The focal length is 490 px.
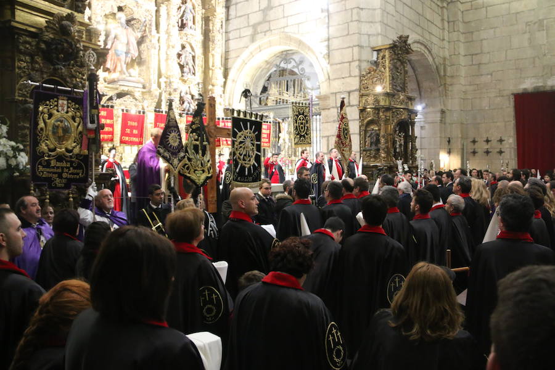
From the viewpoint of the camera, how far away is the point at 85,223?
4898mm

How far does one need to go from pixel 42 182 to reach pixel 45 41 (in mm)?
1892

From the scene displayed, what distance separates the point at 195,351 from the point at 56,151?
16.4 ft

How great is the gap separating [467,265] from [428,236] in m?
0.82

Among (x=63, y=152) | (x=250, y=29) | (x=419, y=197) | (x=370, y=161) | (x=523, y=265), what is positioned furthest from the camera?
(x=250, y=29)

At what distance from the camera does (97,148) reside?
5973 millimetres

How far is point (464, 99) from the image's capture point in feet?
63.0

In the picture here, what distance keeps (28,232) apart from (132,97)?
1061 cm

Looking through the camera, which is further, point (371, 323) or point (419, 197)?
point (419, 197)

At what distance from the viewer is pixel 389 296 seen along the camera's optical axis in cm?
345

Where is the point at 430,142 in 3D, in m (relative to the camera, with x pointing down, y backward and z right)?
(-1.66, -19.08, 5.93)

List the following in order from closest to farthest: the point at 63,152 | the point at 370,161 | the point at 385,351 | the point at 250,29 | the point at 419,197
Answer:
the point at 385,351
the point at 419,197
the point at 63,152
the point at 370,161
the point at 250,29

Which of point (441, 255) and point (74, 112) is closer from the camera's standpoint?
point (441, 255)

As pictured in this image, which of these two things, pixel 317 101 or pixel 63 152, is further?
pixel 317 101

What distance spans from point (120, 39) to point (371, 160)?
7939 millimetres

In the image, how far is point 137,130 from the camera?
12.7 m

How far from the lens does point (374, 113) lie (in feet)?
46.9

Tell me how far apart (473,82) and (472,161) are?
3024 mm

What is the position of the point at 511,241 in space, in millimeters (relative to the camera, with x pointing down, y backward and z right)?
(375, -3266, 1555)

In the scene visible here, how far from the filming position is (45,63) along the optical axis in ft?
20.7

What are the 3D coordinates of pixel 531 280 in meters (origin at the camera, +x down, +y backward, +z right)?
(0.21, -1.09, 0.57)

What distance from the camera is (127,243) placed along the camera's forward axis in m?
1.47

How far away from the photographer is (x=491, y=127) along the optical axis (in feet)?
61.4
